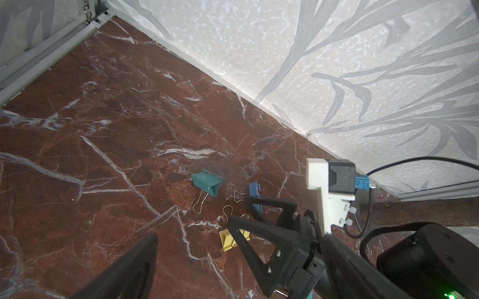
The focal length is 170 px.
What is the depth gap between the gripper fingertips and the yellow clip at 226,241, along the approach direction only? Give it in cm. Approx. 10.8 centimeters.
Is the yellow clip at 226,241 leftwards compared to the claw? Yep.
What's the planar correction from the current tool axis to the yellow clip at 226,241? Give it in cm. Left 1.9 centimeters, down 14.8 centimeters.
